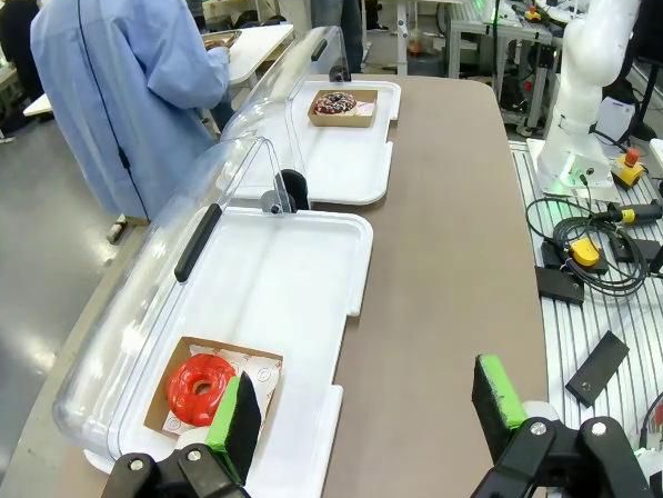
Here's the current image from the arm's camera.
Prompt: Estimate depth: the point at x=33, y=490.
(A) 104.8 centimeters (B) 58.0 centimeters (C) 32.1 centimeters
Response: (A)

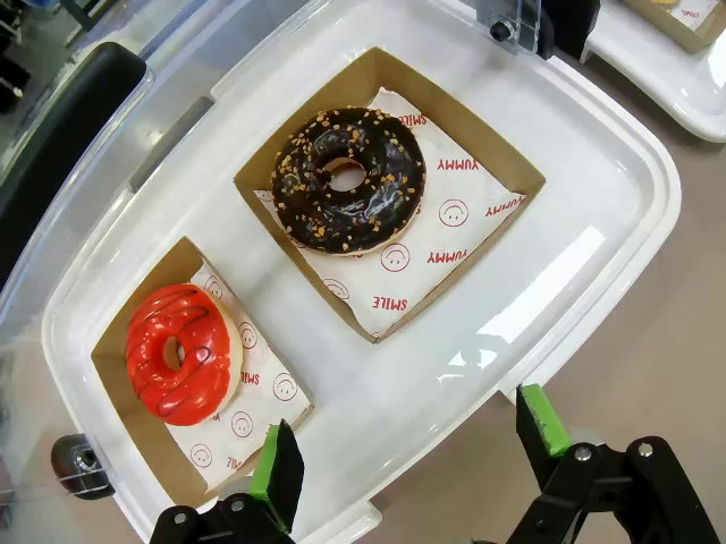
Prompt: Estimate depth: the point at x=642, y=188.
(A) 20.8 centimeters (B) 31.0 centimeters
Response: (A)

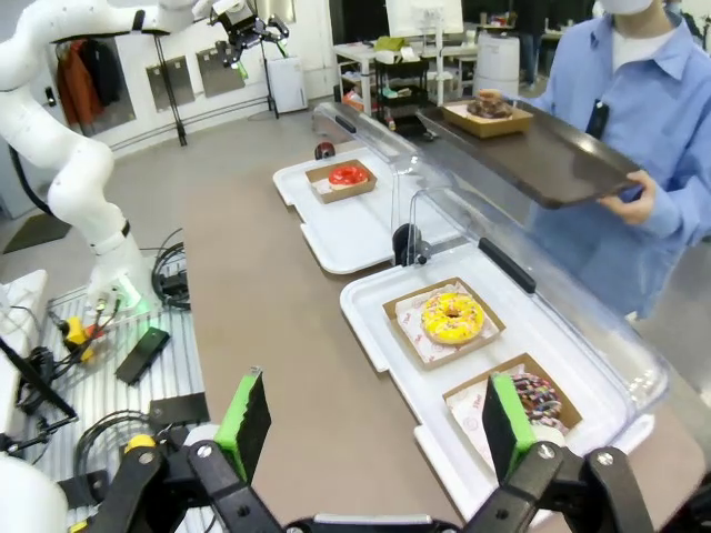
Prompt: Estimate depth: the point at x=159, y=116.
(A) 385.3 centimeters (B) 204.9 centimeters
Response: (A)

